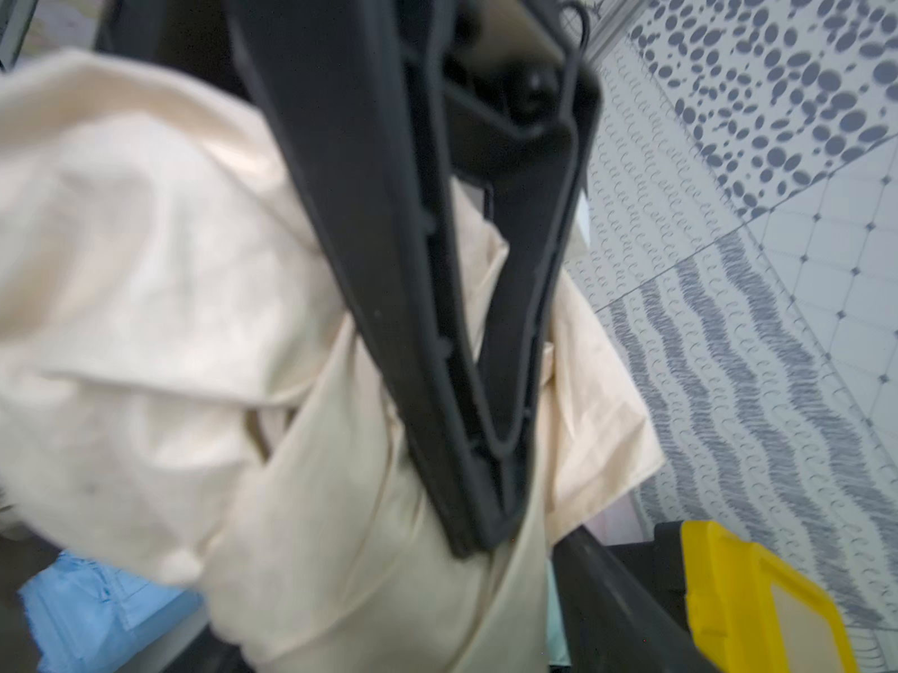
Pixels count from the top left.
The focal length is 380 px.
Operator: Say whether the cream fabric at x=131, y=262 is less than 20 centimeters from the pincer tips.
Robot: Yes.
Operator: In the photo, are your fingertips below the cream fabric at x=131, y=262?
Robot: Yes.
